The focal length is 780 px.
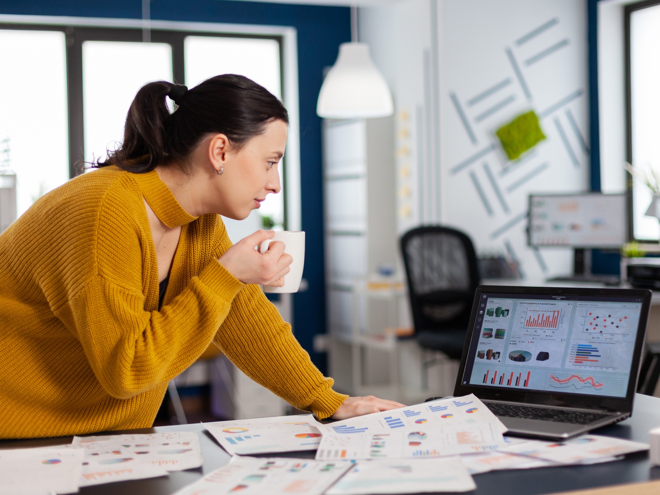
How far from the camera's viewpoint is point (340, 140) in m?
5.13

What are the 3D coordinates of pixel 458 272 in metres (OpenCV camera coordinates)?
(0.67, 0.13, 4.03)

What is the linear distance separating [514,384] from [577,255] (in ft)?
10.4

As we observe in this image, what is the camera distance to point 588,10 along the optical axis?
16.3 feet

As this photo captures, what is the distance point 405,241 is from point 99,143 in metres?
2.20

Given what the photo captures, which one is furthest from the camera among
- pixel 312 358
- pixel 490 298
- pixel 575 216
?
pixel 312 358

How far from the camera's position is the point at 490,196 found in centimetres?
471

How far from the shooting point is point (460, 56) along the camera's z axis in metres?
4.61

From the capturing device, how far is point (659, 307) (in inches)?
153

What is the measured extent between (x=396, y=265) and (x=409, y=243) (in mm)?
912

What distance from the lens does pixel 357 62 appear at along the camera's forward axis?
4025 millimetres

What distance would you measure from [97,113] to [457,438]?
4.37 m

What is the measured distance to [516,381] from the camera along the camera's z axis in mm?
1335

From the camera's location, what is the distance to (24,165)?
486 centimetres

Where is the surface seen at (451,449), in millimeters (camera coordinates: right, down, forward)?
(169, 282, 1081)

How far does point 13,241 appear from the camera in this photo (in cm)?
128

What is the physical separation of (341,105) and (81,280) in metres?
2.92

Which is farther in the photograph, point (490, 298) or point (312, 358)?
point (312, 358)

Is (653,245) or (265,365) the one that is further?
(653,245)

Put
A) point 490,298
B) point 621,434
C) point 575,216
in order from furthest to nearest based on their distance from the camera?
1. point 575,216
2. point 490,298
3. point 621,434

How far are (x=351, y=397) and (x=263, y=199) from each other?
0.39 m

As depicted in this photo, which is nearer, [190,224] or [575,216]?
[190,224]

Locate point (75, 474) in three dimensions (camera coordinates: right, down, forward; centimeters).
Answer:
(-34, 30, 103)
